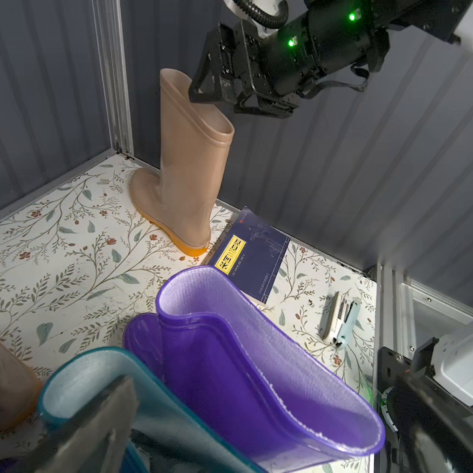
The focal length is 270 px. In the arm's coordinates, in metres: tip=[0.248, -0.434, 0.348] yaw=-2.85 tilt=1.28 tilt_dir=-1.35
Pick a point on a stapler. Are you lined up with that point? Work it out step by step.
Stapler: pixel (337, 320)
Going straight down, the gripper lands: below the image
Gap right in the image ~ 0.222 m
Gap up in the image ~ 0.219 m
Image right, in the arm's axes = (cos(yaw), sin(yaw)) = (cos(-2.85), sin(-2.85)) = (-0.958, -0.287)
Image up, in the arm's axes = (-sin(yaw), cos(yaw)) = (0.287, -0.958)
Move = gap right * image right + gap up * image up = 0.222 * (-0.958, -0.287) + 0.219 * (0.287, -0.958) = (-0.150, -0.274) m
Target = tip + move = (0.248, -0.434) + (-0.150, -0.274) = (0.098, -0.708) m
Length of the move = sqrt((-0.150)**2 + (-0.274)**2) = 0.312 m
Lined up (within 0.02 m)? 0.312 >= 0.02, so no
